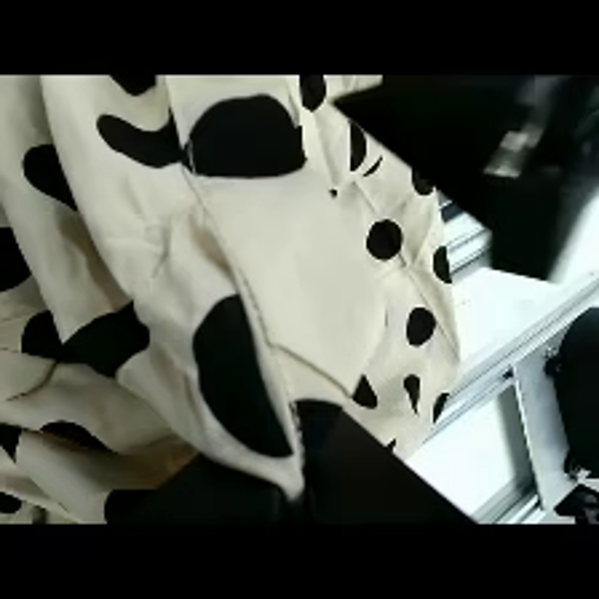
### Estimate depth: the spot at (x=359, y=477).
1) 6.0 cm
2) 12.1 cm
2

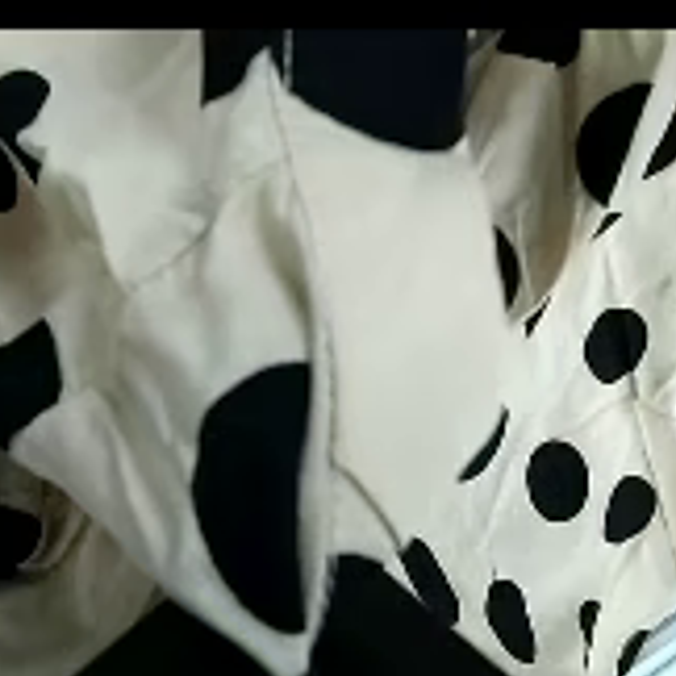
### Estimate depth: the spot at (x=569, y=523).
1) 34.4 cm
2) 140.8 cm
3) 17.0 cm
4) 69.6 cm
1

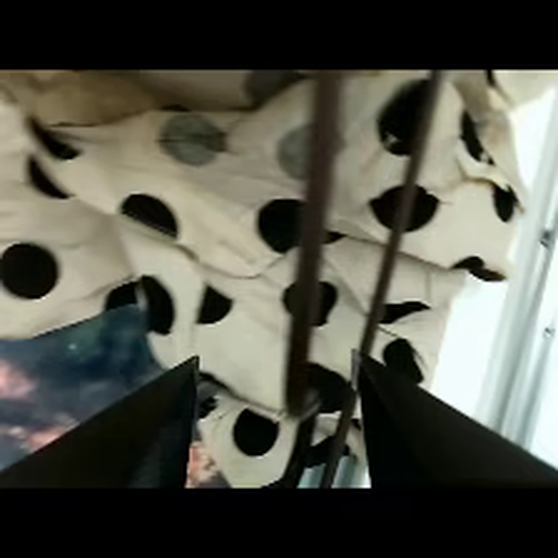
### Estimate depth: the spot at (x=21, y=235).
1) 55.5 cm
2) 26.4 cm
2

